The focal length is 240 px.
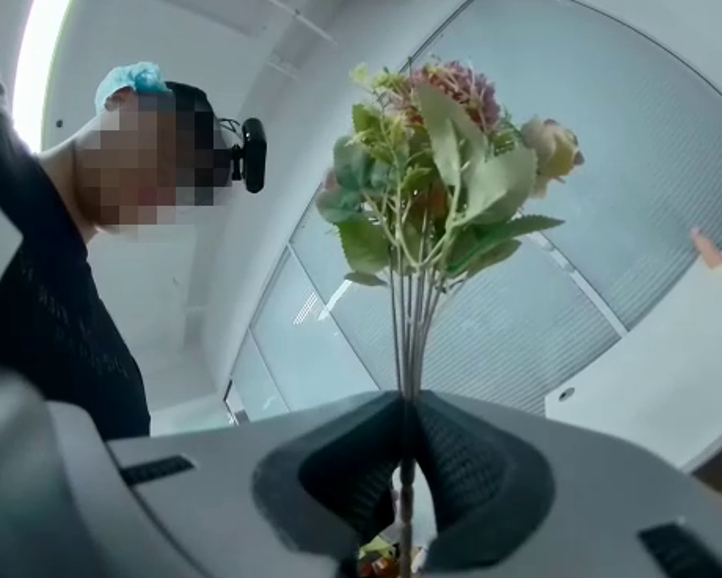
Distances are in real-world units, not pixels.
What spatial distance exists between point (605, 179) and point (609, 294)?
1.401 ft

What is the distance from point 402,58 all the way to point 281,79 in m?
1.141

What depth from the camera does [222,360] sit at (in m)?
3.016

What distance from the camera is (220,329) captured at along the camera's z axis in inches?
113.58

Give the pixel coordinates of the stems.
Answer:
[402, 347]

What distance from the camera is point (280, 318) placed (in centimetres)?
192.3

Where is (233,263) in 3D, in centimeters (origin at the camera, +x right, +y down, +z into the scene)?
(-134.7, -25.6, 240.1)

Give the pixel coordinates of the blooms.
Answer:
(438,173)

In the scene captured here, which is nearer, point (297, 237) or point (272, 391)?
point (297, 237)

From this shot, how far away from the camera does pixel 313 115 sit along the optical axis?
1461 millimetres

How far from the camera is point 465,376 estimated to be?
974 millimetres

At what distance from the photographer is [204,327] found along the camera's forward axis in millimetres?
3378

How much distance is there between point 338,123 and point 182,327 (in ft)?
11.457

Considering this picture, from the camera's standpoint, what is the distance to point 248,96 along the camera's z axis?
1.548m

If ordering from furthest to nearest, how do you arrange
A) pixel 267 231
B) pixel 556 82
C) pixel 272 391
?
pixel 272 391
pixel 267 231
pixel 556 82

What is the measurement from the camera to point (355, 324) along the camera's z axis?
1.374 metres

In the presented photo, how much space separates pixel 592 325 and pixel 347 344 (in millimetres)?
1240

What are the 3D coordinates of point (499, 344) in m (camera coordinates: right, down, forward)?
(0.568, 0.241, 0.869)

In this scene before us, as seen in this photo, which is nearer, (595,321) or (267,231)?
(595,321)
